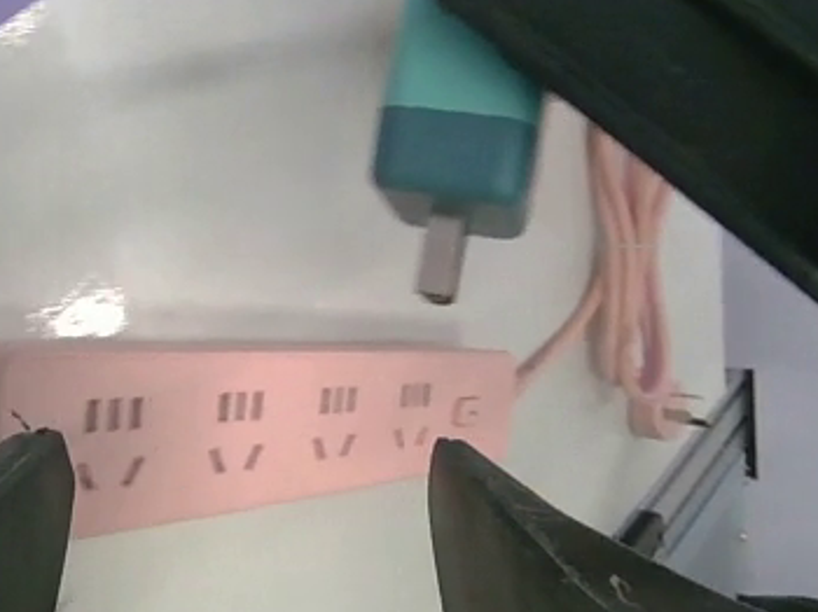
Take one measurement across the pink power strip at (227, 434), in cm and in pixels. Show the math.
Actual span: about 4.3 cm
Edges: (227, 509), (229, 348)
Apparent span = sqrt((229 - 227)^2 + (509 - 348)^2) = 161 px
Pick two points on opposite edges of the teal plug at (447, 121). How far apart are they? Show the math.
Actual span: about 2.6 cm
Edges: (381, 112), (536, 134)
Apparent span = sqrt((536 - 381)^2 + (134 - 112)^2) = 157 px
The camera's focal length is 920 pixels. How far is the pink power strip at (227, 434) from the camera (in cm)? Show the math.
Depth = focal length * actual span / apparent span = 920 * 4.3 / 161 = 24.6 cm
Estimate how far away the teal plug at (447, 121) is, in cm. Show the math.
Depth = focal length * actual span / apparent span = 920 * 2.6 / 157 = 15.2 cm
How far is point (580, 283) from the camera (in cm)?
46.9
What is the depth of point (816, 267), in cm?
13.1
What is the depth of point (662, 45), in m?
0.133
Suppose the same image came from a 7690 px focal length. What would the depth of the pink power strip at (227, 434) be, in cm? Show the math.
Depth = focal length * actual span / apparent span = 7690 * 4.3 / 161 = 205.4 cm
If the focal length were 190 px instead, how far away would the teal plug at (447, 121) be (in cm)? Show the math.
Depth = focal length * actual span / apparent span = 190 * 2.6 / 157 = 3.1 cm
